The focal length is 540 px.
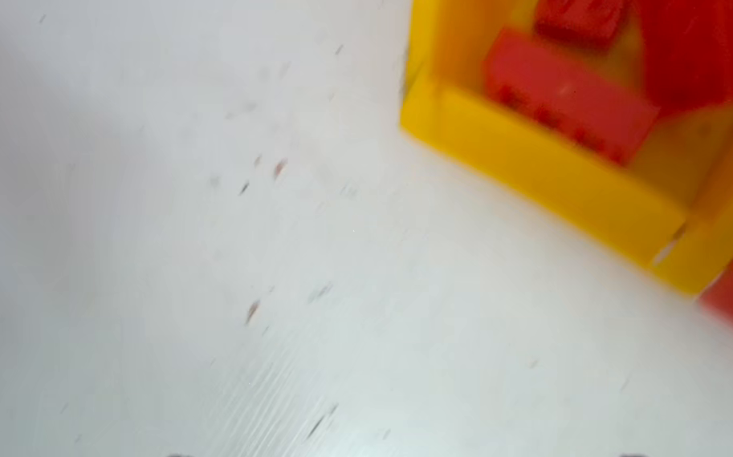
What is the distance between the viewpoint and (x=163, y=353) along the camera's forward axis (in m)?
0.277

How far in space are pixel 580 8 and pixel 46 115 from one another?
0.288m

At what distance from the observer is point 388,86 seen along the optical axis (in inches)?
9.76

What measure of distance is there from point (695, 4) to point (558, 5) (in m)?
0.048

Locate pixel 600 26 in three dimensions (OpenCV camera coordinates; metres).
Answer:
(0.090, -0.073, 0.197)

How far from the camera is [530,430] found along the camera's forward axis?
21.8 cm

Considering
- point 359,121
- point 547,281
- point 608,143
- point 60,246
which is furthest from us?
point 60,246

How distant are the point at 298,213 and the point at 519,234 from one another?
102 millimetres

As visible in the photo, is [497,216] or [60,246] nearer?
[497,216]

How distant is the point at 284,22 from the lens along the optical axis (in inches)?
10.57

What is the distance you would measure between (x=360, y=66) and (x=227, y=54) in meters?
0.074

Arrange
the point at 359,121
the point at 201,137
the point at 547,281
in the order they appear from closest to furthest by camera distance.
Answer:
the point at 547,281, the point at 359,121, the point at 201,137

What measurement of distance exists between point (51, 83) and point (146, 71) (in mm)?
64

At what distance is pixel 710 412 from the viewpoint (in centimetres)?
19.8

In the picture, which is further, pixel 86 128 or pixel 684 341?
pixel 86 128

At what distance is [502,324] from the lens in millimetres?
224

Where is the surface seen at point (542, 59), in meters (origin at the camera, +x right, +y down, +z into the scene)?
(0.065, -0.059, 0.192)

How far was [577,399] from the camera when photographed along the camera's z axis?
0.213 meters

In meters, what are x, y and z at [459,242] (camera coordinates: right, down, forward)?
(0.041, 0.005, 0.232)

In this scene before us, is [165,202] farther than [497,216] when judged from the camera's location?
Yes

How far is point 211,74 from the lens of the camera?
0.919ft

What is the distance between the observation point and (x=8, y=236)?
1.036 ft

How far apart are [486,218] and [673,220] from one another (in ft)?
0.262
